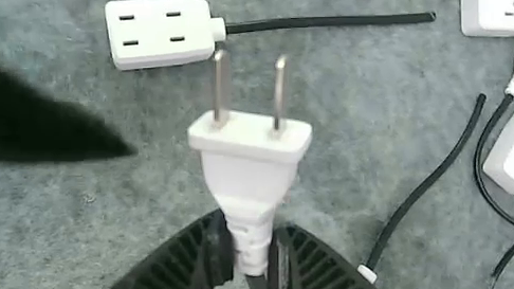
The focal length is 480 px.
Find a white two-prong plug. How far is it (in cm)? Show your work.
Position in the image: (251, 151)
Edges: (188, 139), (294, 176)
Size in the image = √((294 − 188)² + (176 − 139)²) = 112 px
Real size ≈ 2.4 cm
Distance = focal length × real size / size in the image = 480 × 2.4 / 112 = 10.3 cm
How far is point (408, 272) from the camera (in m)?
0.281
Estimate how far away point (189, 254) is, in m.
0.111
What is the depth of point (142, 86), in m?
0.245
